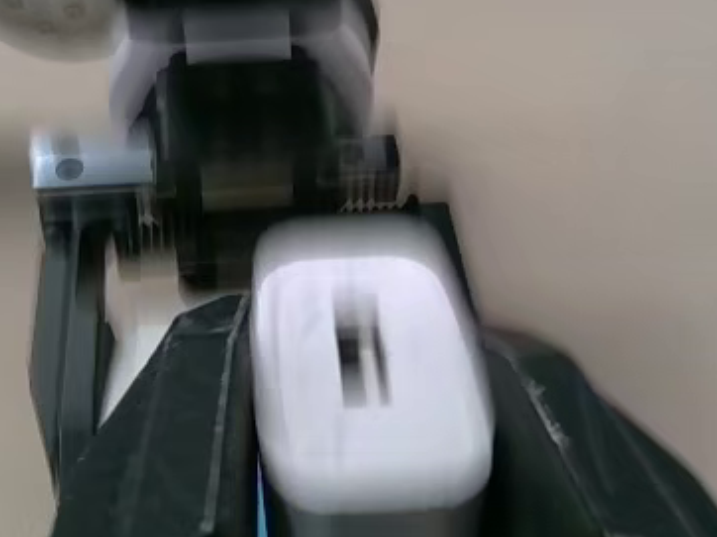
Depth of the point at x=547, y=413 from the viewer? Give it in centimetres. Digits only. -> 7.3
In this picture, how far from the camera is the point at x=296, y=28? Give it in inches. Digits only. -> 6.7
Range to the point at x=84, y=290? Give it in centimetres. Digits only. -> 15.4
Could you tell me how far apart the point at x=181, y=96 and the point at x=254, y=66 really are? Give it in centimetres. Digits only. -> 1.8
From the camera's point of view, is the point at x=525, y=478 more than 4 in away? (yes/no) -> No.
